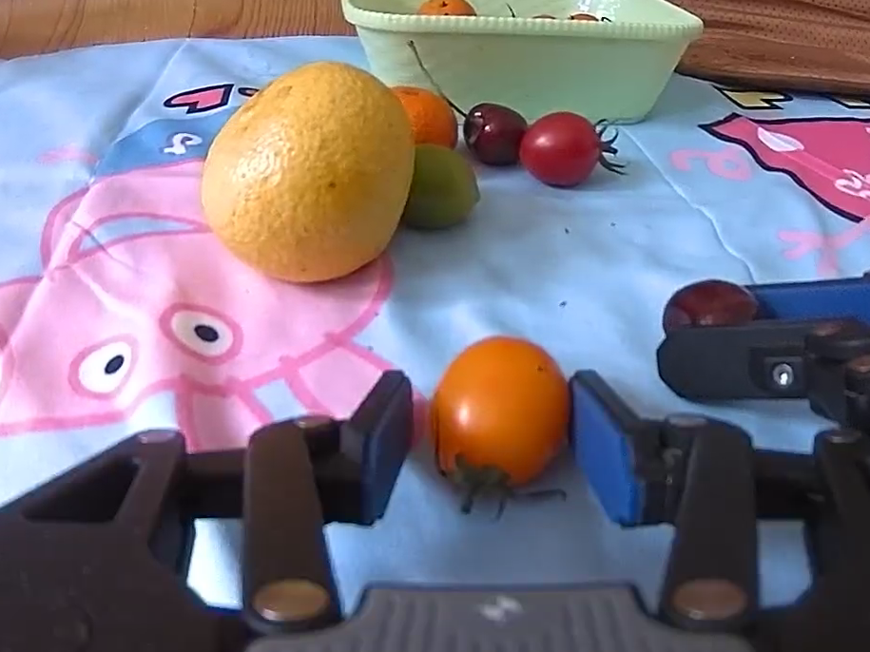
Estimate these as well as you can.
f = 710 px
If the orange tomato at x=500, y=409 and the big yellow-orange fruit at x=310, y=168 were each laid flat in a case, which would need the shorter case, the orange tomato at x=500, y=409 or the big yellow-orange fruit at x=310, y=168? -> the orange tomato
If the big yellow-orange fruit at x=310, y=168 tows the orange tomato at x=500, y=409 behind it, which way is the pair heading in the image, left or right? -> left
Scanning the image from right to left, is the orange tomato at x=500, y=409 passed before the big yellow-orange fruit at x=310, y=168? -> yes
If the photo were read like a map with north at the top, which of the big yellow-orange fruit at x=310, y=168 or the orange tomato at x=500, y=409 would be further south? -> the orange tomato
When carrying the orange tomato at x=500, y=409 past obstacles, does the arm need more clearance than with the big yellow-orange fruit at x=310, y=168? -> no
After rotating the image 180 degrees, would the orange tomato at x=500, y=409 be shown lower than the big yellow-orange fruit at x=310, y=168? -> no
